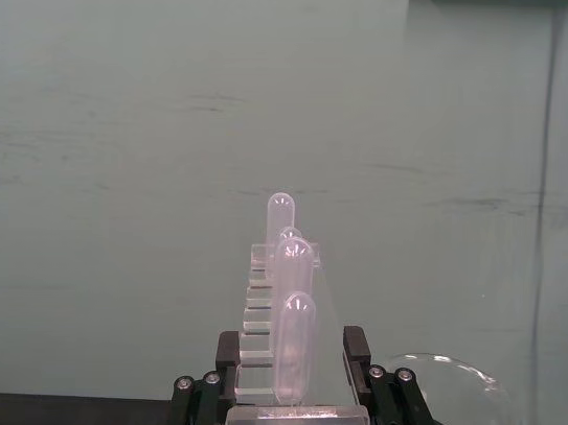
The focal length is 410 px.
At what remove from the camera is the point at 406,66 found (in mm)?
570

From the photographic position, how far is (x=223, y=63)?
0.56 meters

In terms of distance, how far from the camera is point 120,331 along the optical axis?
26.71 inches

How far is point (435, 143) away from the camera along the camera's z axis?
23.68 inches

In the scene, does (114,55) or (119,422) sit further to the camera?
(114,55)

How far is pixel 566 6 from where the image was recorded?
0.56 m

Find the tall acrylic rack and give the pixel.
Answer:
(287, 297)

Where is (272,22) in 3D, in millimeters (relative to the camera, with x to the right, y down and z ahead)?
(-16, -256, 545)

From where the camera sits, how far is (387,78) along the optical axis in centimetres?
57.3

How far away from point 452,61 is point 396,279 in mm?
332

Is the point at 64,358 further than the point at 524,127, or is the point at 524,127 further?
the point at 64,358

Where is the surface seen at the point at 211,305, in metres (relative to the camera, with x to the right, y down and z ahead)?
(-0.117, 0.150, 0.665)

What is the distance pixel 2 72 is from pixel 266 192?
403 mm

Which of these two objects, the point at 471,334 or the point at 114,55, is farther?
the point at 471,334

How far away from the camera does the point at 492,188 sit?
0.63m

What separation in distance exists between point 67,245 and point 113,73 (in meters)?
0.27

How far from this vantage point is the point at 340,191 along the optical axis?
611 millimetres

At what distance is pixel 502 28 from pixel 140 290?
65.7 centimetres
